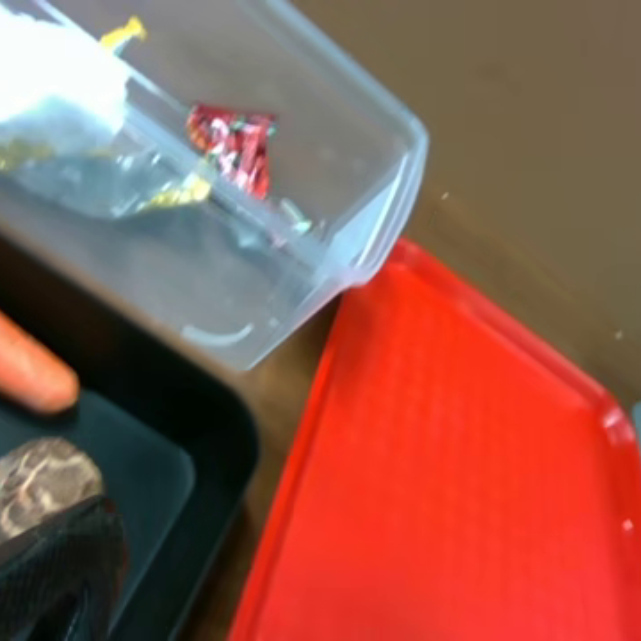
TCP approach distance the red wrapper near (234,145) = 30.5 cm
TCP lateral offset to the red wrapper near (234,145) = 11.1 cm left
